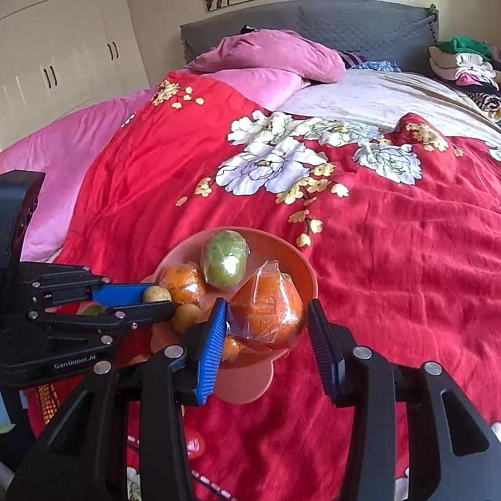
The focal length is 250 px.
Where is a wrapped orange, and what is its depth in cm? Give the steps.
Position in the image: (268, 300)
Edges: (241, 343), (295, 285)
Apparent size = sqrt((295 - 241)^2 + (343 - 285)^2) = 79 px
Actual size: about 3.6 cm
Distance from the camera = focal length * actual size / apparent size = 250 * 3.6 / 79 = 11.4 cm
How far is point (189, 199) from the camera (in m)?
0.299
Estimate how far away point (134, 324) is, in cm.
14.2
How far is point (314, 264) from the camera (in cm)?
21.8
